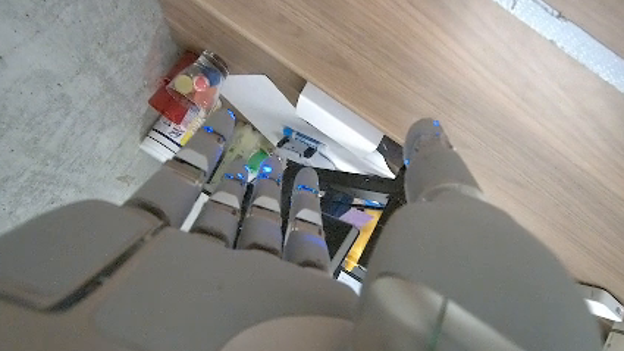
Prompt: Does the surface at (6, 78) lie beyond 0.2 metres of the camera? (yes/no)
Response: yes

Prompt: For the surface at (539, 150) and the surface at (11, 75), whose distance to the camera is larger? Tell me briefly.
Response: The more distant is the surface at (11, 75).

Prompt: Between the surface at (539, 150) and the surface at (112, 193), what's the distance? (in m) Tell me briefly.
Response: Somewhere around 0.924 metres.

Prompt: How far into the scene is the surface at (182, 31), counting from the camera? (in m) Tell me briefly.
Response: Approximately 0.652 metres.

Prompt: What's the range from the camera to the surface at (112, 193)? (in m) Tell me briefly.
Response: Approximately 0.862 metres.

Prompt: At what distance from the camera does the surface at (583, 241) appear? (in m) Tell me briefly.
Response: 0.407 metres from the camera.

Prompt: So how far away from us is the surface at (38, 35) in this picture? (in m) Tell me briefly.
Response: Looks like 0.435 metres.

